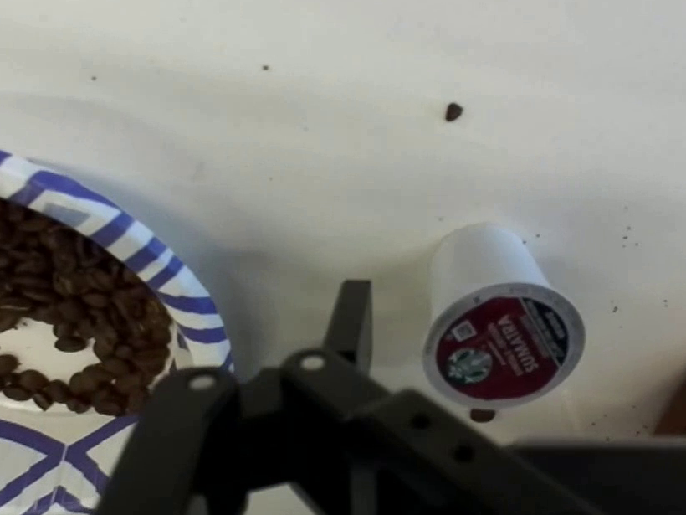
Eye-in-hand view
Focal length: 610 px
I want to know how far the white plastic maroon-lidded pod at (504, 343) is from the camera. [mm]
183
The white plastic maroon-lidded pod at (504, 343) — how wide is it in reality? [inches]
2
